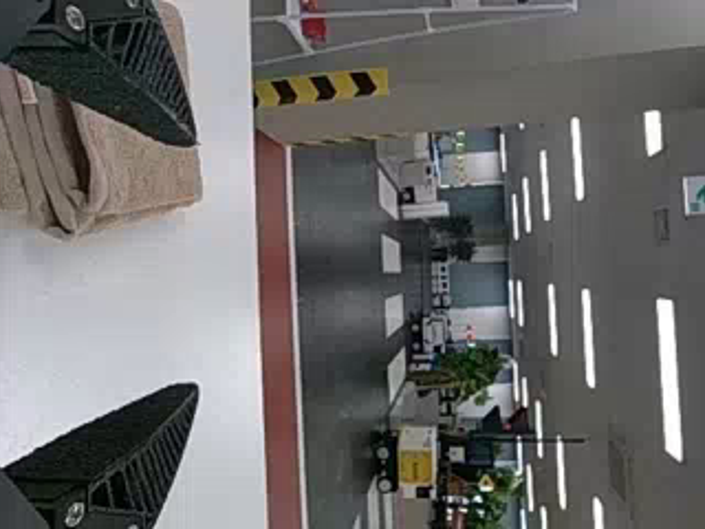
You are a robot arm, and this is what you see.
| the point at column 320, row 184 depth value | 13.6 ft |
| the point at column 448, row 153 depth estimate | 31.8 ft |
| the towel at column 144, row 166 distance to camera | 1.3 ft |
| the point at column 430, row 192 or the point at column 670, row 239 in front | the point at column 670, row 239 |
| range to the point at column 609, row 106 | 8.1 ft |
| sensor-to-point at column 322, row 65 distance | 7.2 ft |
